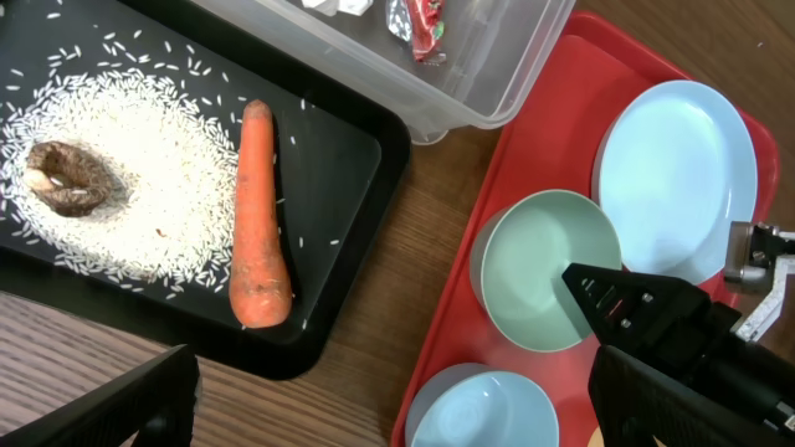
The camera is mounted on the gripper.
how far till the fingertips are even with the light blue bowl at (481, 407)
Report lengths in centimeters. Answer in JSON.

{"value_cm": 16.0}

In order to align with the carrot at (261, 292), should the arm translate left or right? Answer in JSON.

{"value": "left"}

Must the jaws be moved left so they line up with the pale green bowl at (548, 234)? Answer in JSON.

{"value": false}

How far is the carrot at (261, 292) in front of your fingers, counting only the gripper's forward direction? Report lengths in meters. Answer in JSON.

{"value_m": 0.130}

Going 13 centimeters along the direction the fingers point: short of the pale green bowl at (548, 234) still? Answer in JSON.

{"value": true}

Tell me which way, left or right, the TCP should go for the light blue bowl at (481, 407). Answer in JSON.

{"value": "right"}

